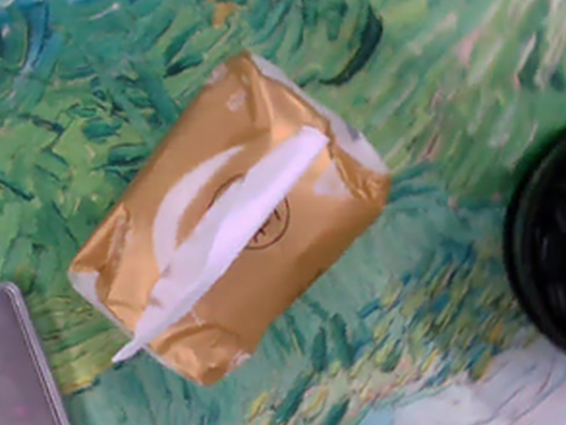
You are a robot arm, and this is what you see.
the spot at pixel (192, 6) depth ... 17.2 in
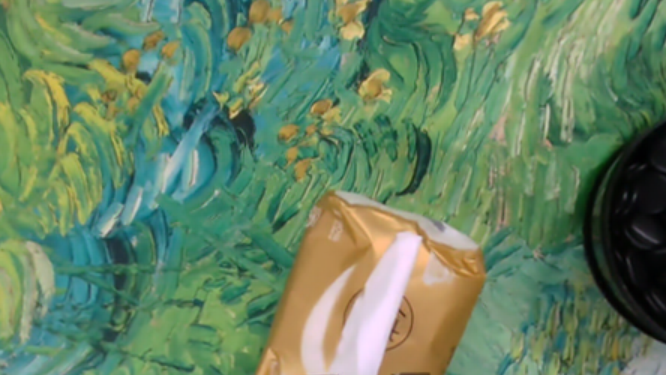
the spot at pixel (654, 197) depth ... 13.5 in
